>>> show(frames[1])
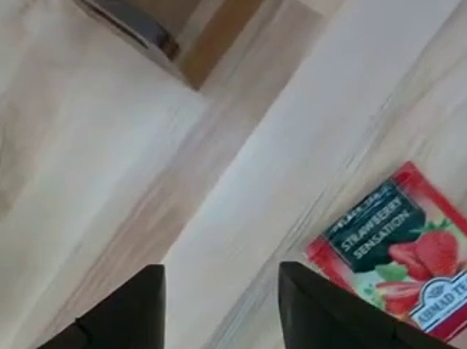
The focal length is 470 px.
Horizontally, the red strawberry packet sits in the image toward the right.
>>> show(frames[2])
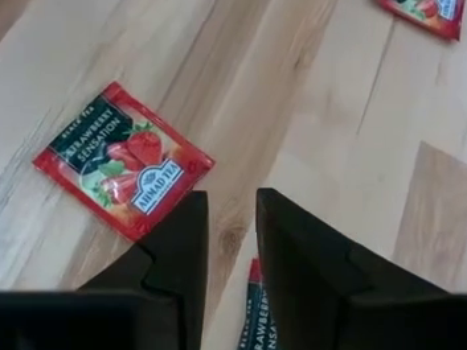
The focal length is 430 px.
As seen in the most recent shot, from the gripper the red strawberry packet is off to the left.
